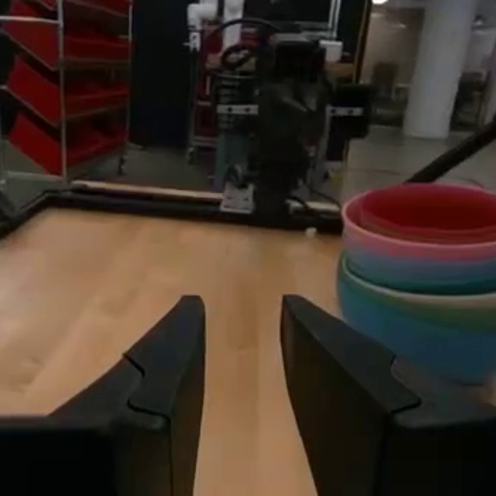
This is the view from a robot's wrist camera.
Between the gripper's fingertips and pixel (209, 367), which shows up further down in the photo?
Pixel (209, 367)
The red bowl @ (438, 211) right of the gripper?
Yes
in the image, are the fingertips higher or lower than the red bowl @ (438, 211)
Lower
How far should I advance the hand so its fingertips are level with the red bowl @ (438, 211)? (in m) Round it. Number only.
0.34
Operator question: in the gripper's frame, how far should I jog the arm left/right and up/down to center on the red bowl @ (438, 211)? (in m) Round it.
right: 0.21 / down: 0.08
